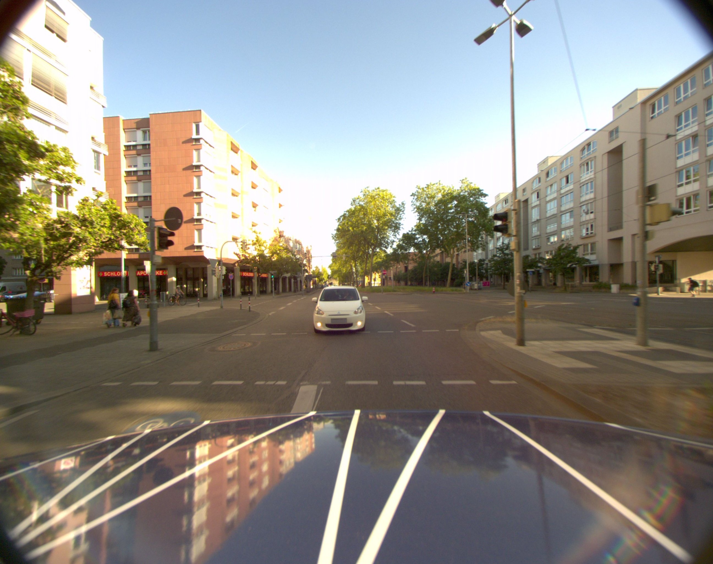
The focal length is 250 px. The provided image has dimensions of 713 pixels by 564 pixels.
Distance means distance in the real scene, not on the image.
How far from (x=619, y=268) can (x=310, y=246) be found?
60.6 metres

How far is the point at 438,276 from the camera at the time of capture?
79.1 metres

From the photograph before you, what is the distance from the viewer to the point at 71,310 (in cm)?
1570

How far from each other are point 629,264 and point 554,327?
3210cm

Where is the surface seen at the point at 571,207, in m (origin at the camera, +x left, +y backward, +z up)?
(-31.55, -37.02, 11.42)

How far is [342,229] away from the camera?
42.8m

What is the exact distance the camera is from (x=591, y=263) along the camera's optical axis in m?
33.5

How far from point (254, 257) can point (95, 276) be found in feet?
51.4

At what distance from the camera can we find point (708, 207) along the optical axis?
863 inches

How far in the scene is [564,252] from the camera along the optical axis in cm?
3157

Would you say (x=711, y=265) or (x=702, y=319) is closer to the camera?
(x=702, y=319)

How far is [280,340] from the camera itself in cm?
782

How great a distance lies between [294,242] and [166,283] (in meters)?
28.4

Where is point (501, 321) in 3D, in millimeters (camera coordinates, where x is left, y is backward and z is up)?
(-5553, -9653, -1422)

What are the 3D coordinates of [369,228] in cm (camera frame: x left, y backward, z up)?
(-189, -4213, 935)

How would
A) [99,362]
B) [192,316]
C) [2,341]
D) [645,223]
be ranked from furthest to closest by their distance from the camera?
[192,316], [2,341], [99,362], [645,223]

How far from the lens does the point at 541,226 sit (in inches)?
1720

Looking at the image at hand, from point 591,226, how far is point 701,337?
35.3m

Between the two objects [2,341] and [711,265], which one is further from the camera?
[711,265]

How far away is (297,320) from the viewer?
11.7 metres

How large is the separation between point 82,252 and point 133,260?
24.3 m

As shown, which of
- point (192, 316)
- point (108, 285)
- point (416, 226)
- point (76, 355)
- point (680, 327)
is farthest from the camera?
point (416, 226)

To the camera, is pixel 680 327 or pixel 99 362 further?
pixel 680 327
